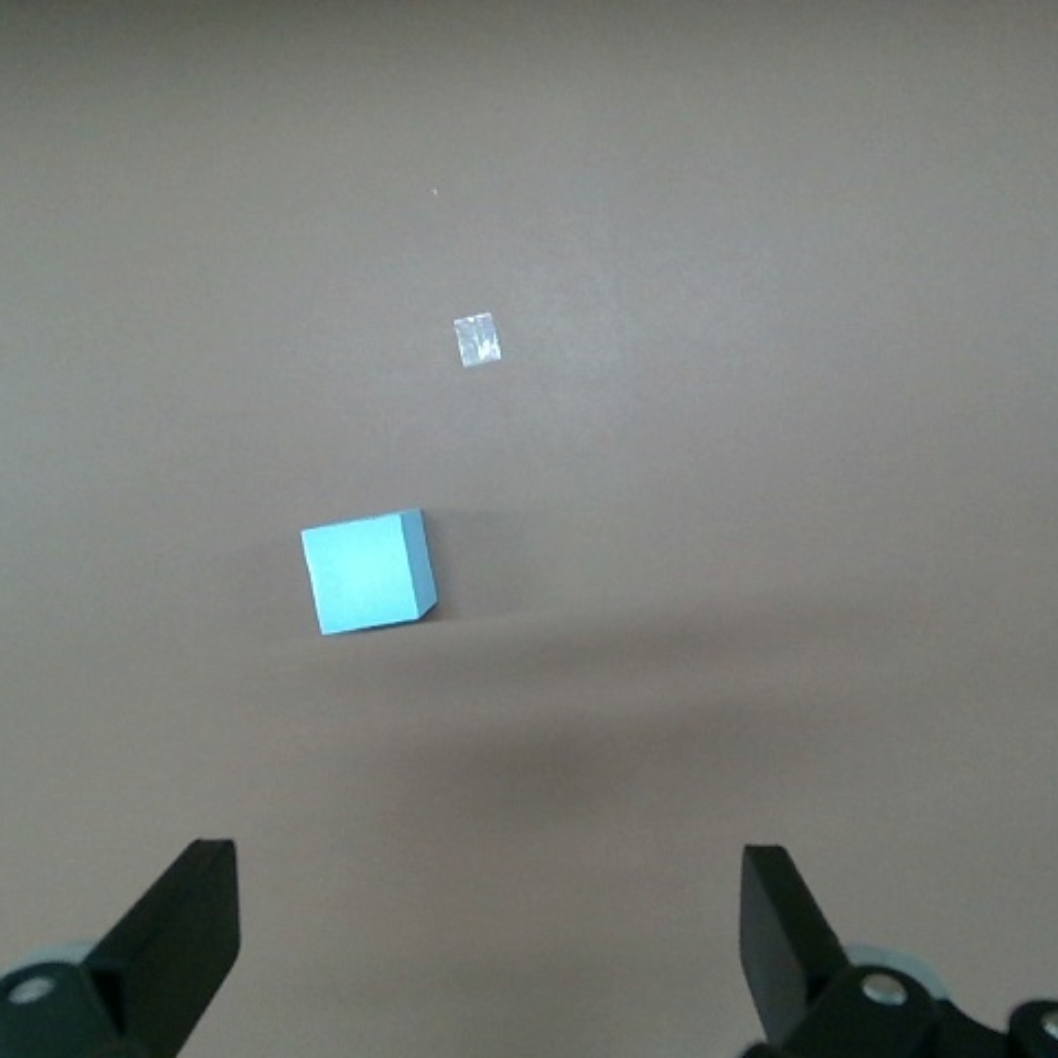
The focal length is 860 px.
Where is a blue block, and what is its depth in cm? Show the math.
Location: (371, 567)
Edge pixels: (312, 583), (429, 561)
Span in the image = sqrt((429 - 312)^2 + (583 - 561)^2) = 119 px
Real span ≈ 6.9 cm
Distance from the camera = focal length * real span / span in the image = 860 * 6.9 / 119 = 49.9 cm
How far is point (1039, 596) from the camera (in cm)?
53.0
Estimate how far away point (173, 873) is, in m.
0.137
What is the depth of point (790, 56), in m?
0.499
